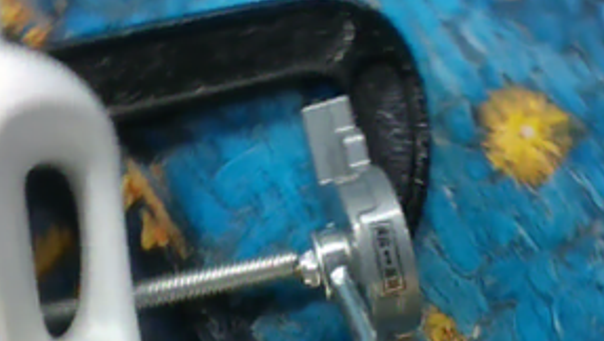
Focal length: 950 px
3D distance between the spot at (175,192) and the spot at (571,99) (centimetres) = 20.3
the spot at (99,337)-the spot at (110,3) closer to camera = spot at (99,337)
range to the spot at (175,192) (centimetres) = 45.7
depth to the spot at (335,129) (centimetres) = 43.5
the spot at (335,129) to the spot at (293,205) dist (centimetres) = 4.9
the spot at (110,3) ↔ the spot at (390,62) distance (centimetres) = 13.7
